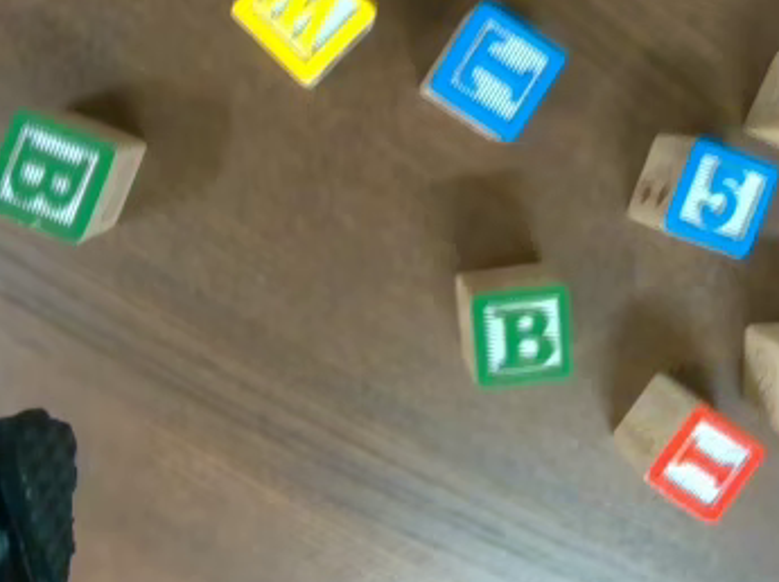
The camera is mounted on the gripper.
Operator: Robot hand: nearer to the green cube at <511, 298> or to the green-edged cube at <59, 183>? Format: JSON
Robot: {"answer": "green cube"}
